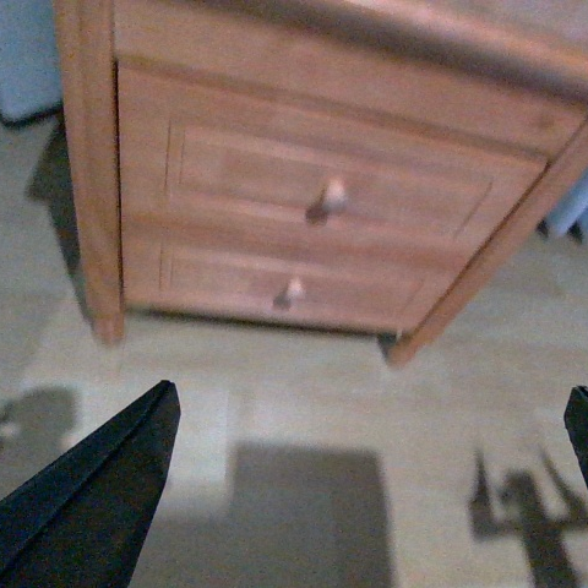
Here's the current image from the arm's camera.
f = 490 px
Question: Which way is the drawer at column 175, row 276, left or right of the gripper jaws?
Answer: From what I can see, left.

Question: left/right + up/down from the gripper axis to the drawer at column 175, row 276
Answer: You'd move 16.5 cm to the left and 16.3 cm down.

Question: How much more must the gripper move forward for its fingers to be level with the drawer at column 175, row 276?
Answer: 37.7 cm ahead.

